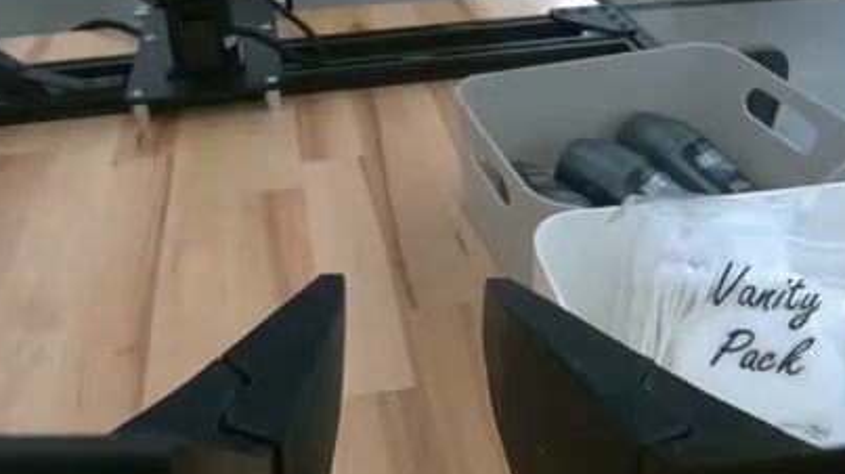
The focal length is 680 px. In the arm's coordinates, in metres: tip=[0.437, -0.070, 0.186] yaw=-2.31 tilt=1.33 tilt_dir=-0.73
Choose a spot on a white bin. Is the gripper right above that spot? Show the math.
White bin: at (533, 108)
Where the gripper would land: below the image
Gap right in the image: about 0.093 m
Gap up in the image: about 0.303 m
Image right, in the arm's axes = (cos(yaw), sin(yaw)) = (cos(-2.31), sin(-2.31)) = (-0.674, -0.739)
Image up, in the arm's axes = (-sin(yaw), cos(yaw)) = (0.739, -0.674)
Move = gap right * image right + gap up * image up = 0.093 * (-0.674, -0.739) + 0.303 * (0.739, -0.674) = (0.161, -0.273) m
New position = tip + move = (0.437, -0.070) + (0.161, -0.273) = (0.598, -0.343) m
Distance to move = sqrt(0.161^2 + (-0.273)^2) = 0.317 m
Lined up (within 0.02 m)? 0.317 >= 0.02, so no
